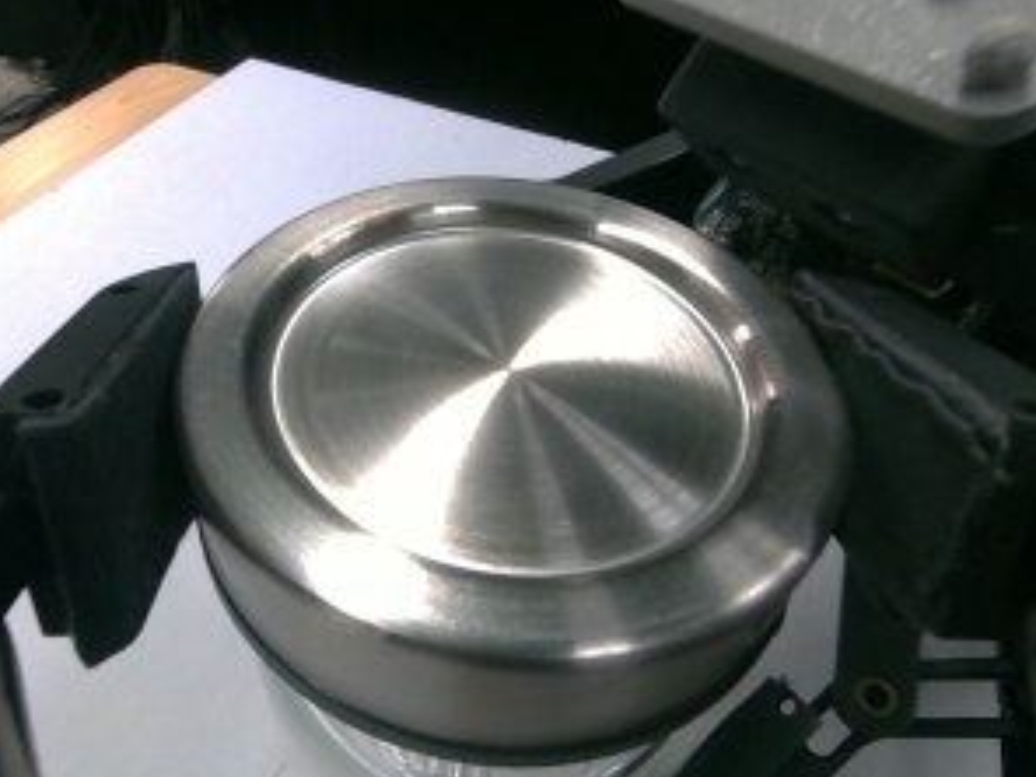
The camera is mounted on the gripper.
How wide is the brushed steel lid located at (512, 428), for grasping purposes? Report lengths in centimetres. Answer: 6.8 cm
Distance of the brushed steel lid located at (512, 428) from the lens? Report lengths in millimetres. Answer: 83 mm
